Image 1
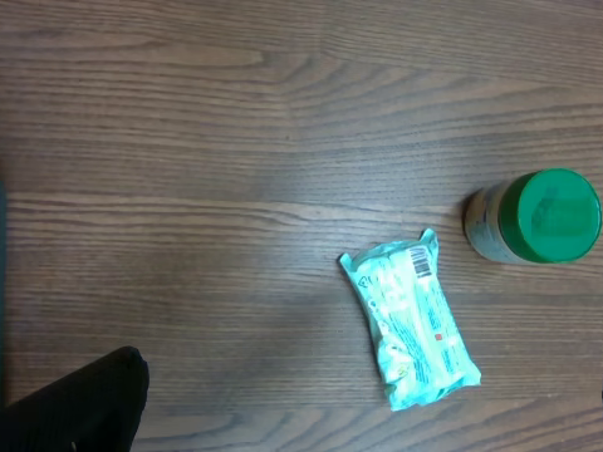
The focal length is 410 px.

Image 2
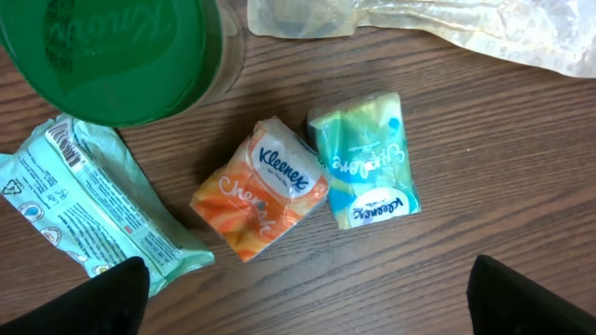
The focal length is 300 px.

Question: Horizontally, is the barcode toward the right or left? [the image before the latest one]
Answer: right

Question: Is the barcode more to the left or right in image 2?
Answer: left

